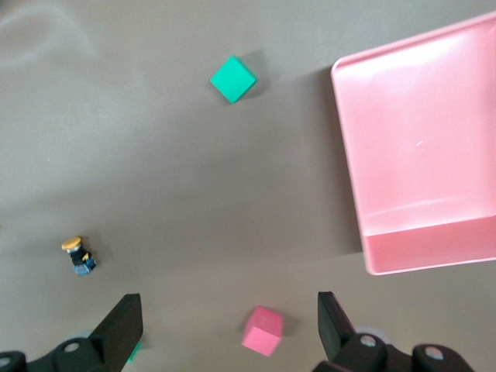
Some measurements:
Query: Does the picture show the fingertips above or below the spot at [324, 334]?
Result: Above.
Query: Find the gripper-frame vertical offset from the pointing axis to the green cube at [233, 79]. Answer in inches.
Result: 7.3 inches up.
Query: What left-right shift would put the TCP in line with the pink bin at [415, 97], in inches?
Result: 10.4 inches to the right.
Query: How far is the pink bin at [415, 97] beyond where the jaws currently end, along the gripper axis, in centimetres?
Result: 30.5 centimetres.
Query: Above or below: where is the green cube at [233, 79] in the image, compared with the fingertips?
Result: Above.
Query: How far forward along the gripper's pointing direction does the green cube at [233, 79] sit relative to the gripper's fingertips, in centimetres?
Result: 30.0 centimetres.
